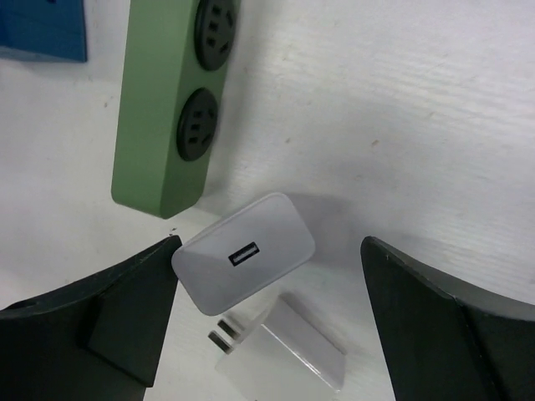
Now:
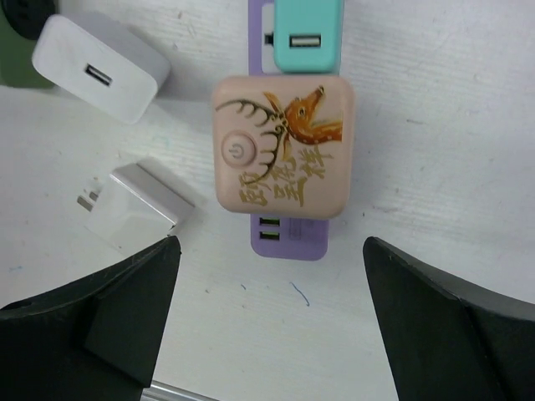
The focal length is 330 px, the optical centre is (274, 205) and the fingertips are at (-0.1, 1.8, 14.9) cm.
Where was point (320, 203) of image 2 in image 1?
out of view
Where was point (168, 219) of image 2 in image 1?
[326, 383]
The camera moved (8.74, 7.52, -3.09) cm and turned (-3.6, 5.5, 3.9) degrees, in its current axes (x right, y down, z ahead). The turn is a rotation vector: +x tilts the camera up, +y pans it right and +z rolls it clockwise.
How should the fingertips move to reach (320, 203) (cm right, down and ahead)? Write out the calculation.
Match in image 1: out of view, so can't triangulate
Estimated depth ≈ 13.1 cm
Right of the camera = (x - centre x) · depth / focal length = (320 - 274) · 13.1 / 330 = 1.8 cm
Down from the camera = (y - centre y) · depth / focal length = (203 - 205) · 13.1 / 330 = -0.1 cm
Offset = (right, down, depth) - fingertips = (1.8, -0.1, 13.1) - (-0.1, 1.8, 14.9) = (1.9, -1.9, -1.8) cm
Is that point where the fingertips would close? no
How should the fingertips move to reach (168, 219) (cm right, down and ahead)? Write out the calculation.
Match in image 1: (326, 383)
Lens distortion: small
Without the rotation = (326, 383) rotated by (3.6, -5.5, -3.9) degrees = (304, 353)
Shift in x = 304 - 168 = 136 px
Pixels from centre = 304 - 274 = 30 px
Depth = (focal length · move right - pixels from centre · move ahead) / shift = (330 · 8.74 - 30 · (-3.09)) / 136 = (2884.2 - (-92.7)) / 136 = 2976.9 / 136 = 21.9 cm
Right of the camera = (x - centre x) · depth / focal length = (168 - 274) · 21.9 / 330 = -7.0 cm
Down from the camera = (y - centre y) · depth / focal length = (219 - 205) · 21.9 / 330 = 0.9 cm
Offset = (right, down, depth) - fingertips = (-7.0, 0.9, 21.9) - (-0.1, 1.8, 14.9) = (-6.9, -0.9, 7.0) cm
Is that point where the fingertips would close? no
